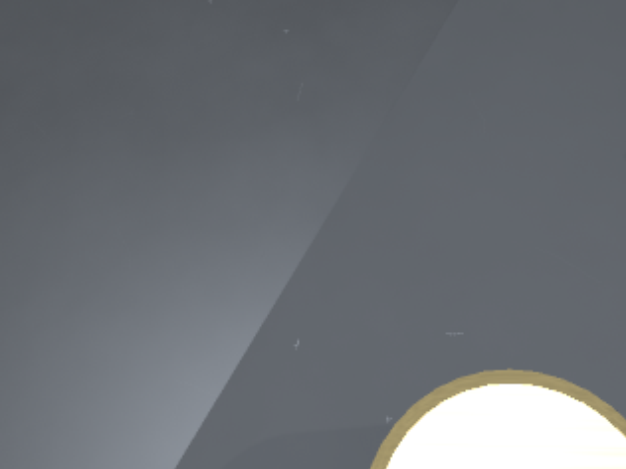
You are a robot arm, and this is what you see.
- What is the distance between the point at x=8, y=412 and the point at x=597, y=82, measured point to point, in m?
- I get 0.286 m.
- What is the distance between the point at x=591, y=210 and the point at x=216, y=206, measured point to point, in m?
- I get 0.161 m.
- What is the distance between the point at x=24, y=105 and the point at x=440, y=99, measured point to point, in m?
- I get 0.202 m.
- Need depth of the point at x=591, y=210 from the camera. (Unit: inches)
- 12.0 in, roughly.
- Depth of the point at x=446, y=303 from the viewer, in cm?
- That's 30.4 cm.
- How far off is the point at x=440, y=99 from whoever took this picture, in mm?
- 335 mm or so.
